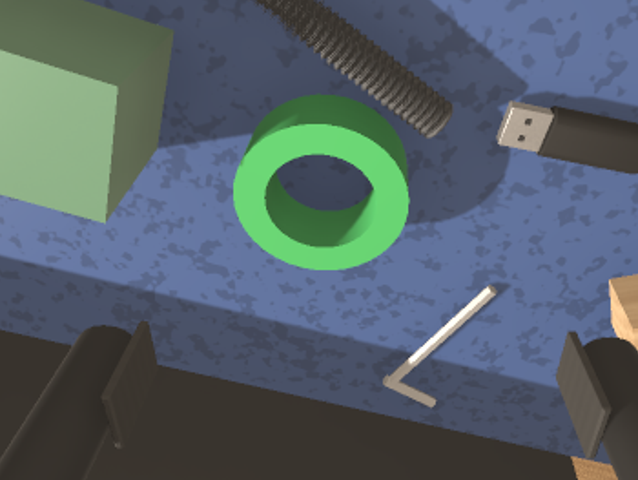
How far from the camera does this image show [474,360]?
0.730 feet

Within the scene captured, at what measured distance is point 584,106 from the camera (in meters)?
0.154

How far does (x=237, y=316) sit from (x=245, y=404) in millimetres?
458

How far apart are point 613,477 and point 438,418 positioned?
78.45 inches

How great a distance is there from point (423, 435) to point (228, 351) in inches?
19.81

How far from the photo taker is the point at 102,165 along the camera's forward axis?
13.6 cm

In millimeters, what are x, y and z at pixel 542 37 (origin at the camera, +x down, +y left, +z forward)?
(-54, -59, 143)

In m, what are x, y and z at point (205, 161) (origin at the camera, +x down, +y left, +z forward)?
(-0.025, 0.035, 0.178)

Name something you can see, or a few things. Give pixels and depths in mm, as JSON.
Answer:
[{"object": "bolt", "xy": [343, 46], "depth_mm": 137}, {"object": "plug", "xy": [584, 137], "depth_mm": 150}, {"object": "block", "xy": [48, 99], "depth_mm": 127}, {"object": "hex key", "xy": [432, 345], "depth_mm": 214}]

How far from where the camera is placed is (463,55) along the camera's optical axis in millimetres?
149

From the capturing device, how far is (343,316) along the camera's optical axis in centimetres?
21.4

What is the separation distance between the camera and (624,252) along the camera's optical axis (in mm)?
183

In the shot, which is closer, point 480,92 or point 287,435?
point 480,92

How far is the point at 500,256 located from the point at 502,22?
80 millimetres

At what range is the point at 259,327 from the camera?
0.222 metres

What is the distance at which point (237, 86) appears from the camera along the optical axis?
0.161 metres
